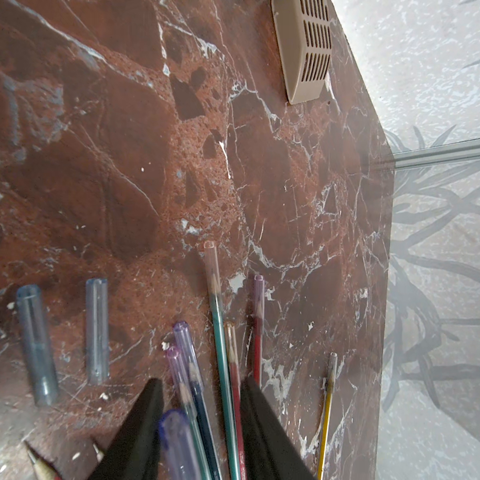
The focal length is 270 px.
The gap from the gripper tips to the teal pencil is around ten centimetres.
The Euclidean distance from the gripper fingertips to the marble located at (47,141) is twelve centimetres.
